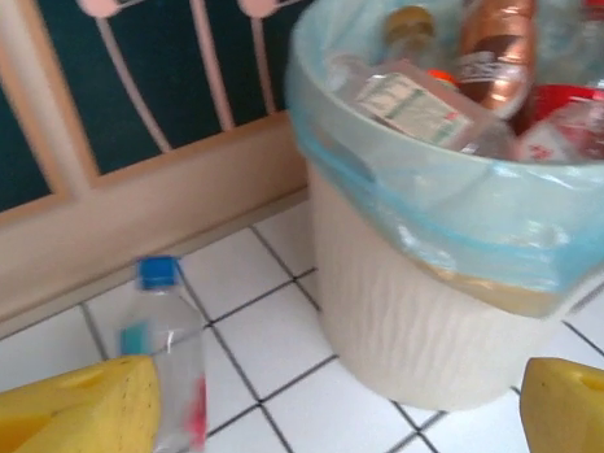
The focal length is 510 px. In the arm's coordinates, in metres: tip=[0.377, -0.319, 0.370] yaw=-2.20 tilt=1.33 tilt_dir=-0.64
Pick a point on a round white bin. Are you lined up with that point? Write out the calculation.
Round white bin: at (425, 344)
Spot straight below the gripper: below the image
Error right in the image ≈ 0.077 m
Error up in the image ≈ 0.171 m
Image right, in the arm's axes = (cos(yaw), sin(yaw)) = (cos(-2.20), sin(-2.20)) = (-0.589, -0.808)
Image up, in the arm's axes = (-sin(yaw), cos(yaw)) = (0.808, -0.589)
Move = error right × image right + error up × image up = 0.077 × (-0.589, -0.808) + 0.171 × (0.808, -0.589) = (0.093, -0.163) m
New position = tip + move = (0.377, -0.319) + (0.093, -0.163) = (0.470, -0.482) m
Length of the move = √(0.093² + (-0.163)²) = 0.188 m
Lined up (within 0.02 m)? 0.188 ≥ 0.02, so no
